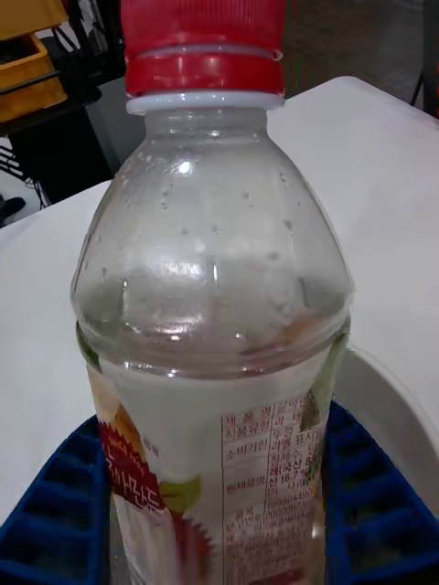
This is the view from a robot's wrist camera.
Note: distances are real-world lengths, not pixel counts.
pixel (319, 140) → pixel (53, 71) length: 0.696 m
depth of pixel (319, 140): 0.708 m
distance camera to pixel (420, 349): 0.446 m
